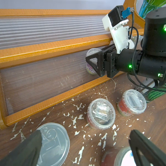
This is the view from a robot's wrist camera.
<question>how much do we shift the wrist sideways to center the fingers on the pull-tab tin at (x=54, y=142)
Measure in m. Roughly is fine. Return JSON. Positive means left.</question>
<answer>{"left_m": 0.06}</answer>
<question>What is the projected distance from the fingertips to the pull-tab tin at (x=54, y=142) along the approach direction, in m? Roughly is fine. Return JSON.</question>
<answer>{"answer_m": 0.05}</answer>
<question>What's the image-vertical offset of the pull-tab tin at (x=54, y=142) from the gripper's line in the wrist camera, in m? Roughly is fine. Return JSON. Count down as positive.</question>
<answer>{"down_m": 0.09}</answer>
